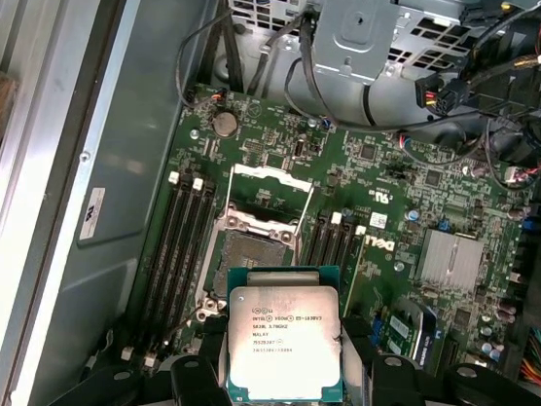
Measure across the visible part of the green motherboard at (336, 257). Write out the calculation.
True span ≈ 29.7 cm
Edge pixels: (155, 212), (500, 298)
Span in pixels = sqrt((500 - 155)^2 + (298 - 212)^2) = 356 px
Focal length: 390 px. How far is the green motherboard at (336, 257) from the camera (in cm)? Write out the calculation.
Distance = focal length * true span / span in pixels = 390 * 29.7 / 356 = 32.5 cm
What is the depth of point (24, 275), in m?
0.176
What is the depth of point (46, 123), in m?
0.349
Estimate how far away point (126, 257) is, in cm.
29.8
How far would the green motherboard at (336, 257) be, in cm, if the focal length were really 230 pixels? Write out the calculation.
Distance = focal length * true span / span in pixels = 230 * 29.7 / 356 = 19.2 cm
